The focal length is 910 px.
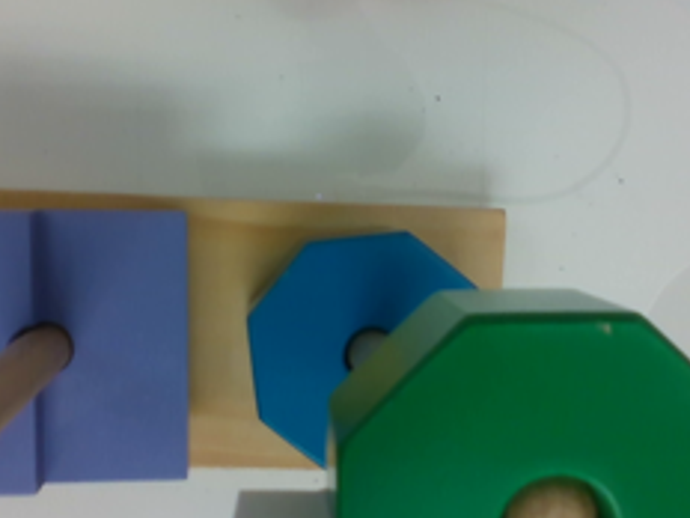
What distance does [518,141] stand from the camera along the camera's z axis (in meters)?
0.31

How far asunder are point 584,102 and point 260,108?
0.357ft

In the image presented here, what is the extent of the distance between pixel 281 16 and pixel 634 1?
11.8 centimetres

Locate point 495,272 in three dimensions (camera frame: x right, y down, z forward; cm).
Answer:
(4.9, 0.4, 29.8)

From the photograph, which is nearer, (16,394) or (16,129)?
(16,394)

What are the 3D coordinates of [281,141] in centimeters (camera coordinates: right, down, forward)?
(-2.1, -3.9, 30.3)

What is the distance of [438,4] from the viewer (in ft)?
1.00

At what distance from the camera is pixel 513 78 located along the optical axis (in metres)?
0.31

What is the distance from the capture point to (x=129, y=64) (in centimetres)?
29.7

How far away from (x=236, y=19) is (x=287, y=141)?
4.2cm

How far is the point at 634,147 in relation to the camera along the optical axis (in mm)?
315

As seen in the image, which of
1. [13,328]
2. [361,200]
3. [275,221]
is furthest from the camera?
[361,200]

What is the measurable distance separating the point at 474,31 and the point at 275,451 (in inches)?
6.01

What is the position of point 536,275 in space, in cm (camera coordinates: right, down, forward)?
(6.6, 0.6, 31.5)

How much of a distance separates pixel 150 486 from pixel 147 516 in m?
0.01

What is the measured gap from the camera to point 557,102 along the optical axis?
0.31 m

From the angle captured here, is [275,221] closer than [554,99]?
Yes

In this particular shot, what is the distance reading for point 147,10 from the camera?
0.971ft

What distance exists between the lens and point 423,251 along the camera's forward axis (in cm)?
26.0

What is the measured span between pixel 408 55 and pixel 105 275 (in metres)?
0.13

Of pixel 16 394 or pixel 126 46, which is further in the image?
pixel 126 46

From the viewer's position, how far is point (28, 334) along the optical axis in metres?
0.24

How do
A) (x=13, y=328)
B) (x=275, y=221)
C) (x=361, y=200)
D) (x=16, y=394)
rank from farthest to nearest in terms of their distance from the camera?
(x=361, y=200)
(x=275, y=221)
(x=13, y=328)
(x=16, y=394)
